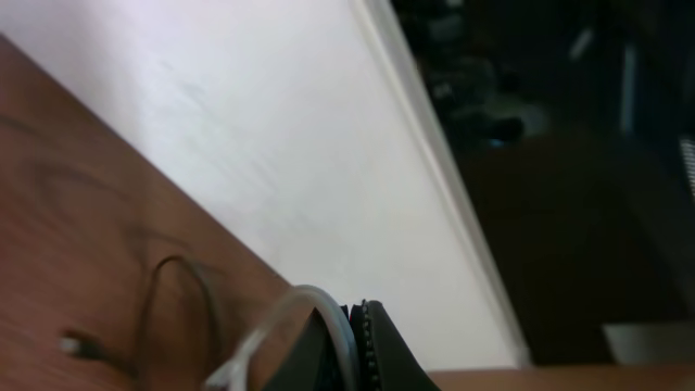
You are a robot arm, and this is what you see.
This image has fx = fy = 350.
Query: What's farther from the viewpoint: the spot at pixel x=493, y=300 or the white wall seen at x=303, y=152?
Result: The spot at pixel x=493, y=300
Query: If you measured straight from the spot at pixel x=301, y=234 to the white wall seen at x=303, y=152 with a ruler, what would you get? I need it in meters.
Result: Approximately 0.181 m
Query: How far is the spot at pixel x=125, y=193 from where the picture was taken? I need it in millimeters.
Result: Approximately 453 mm
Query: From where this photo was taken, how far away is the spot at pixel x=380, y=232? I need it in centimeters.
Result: Approximately 56.6 cm
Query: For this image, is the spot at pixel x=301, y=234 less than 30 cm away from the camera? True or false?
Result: False
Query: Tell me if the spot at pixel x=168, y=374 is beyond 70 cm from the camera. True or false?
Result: False
